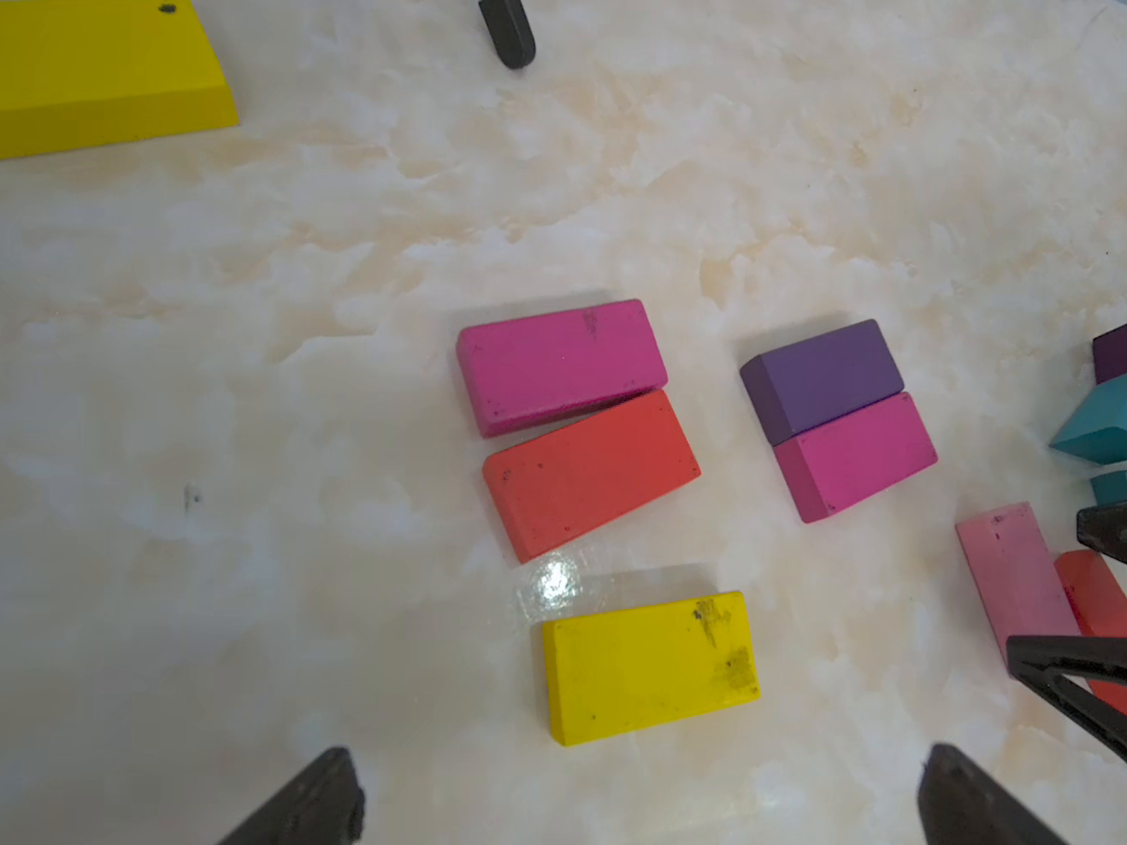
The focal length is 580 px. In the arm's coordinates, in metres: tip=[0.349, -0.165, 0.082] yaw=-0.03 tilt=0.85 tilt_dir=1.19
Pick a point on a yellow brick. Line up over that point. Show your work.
Yellow brick: at (649, 665)
Going straight down, the gripper lands at: (559, 737)
Error right in the image: about 0.025 m
Error up in the image: about 0.016 m
Image right, in the arm's axes = (cos(yaw), sin(yaw)) = (cos(-0.03), sin(-0.03)) = (1.000, -0.030)
Image up, in the arm's axes = (-sin(yaw), cos(yaw)) = (0.030, 1.000)
Move = error right * image right + error up * image up = 0.025 * (1.000, -0.030) + 0.016 * (0.030, 1.000) = (0.025, 0.015) m
Target = tip + move = (0.349, -0.165) + (0.025, 0.015) = (0.374, -0.150) m
Distance to move = sqrt(0.025^2 + 0.015^2) = 0.029 m
Lined up before the move (within 0.02 m)? 0.029 >= 0.02, so no
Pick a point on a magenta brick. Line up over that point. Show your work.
Magenta brick: at (559, 365)
Going straight down, the gripper lands at: (559, 737)
Error right in the image: about -0.005 m
Error up in the image: about 0.097 m
Image right, in the arm's axes = (cos(yaw), sin(yaw)) = (cos(-0.03), sin(-0.03)) = (1.000, -0.030)
Image up, in the arm's axes = (-sin(yaw), cos(yaw)) = (0.030, 1.000)
Move = error right * image right + error up * image up = -0.005 * (1.000, -0.030) + 0.097 * (0.030, 1.000) = (-0.002, 0.097) m
Target = tip + move = (0.349, -0.165) + (-0.002, 0.097) = (0.347, -0.068) m
Distance to move = sqrt((-0.002)^2 + 0.097^2) = 0.097 m
Lined up before the move (within 0.02 m)? 0.097 >= 0.02, so no
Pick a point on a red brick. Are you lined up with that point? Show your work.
Red brick: at (589, 470)
Going straight down, the gripper lands at: (559, 737)
Error right in the image: about 0.006 m
Error up in the image: about 0.067 m
Image right, in the arm's axes = (cos(yaw), sin(yaw)) = (cos(-0.03), sin(-0.03)) = (1.000, -0.030)
Image up, in the arm's axes = (-sin(yaw), cos(yaw)) = (0.030, 1.000)
Move = error right * image right + error up * image up = 0.006 * (1.000, -0.030) + 0.067 * (0.030, 1.000) = (0.008, 0.067) m
Target = tip + move = (0.349, -0.165) + (0.008, 0.067) = (0.357, -0.098) m
Distance to move = sqrt(0.008^2 + 0.067^2) = 0.067 m
Lined up (within 0.02 m)? 0.067 >= 0.02, so no
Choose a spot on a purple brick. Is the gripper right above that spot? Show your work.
Purple brick: at (817, 379)
Going straight down, the gripper lands at: (559, 737)
Error right in the image: about 0.089 m
Error up in the image: about 0.108 m
Image right, in the arm's axes = (cos(yaw), sin(yaw)) = (cos(-0.03), sin(-0.03)) = (1.000, -0.030)
Image up, in the arm's axes = (-sin(yaw), cos(yaw)) = (0.030, 1.000)
Move = error right * image right + error up * image up = 0.089 * (1.000, -0.030) + 0.108 * (0.030, 1.000) = (0.092, 0.105) m
Target = tip + move = (0.349, -0.165) + (0.092, 0.105) = (0.441, -0.060) m
Distance to move = sqrt(0.092^2 + 0.105^2) = 0.140 m
Lined up (within 0.02 m)? 0.140 >= 0.02, so no
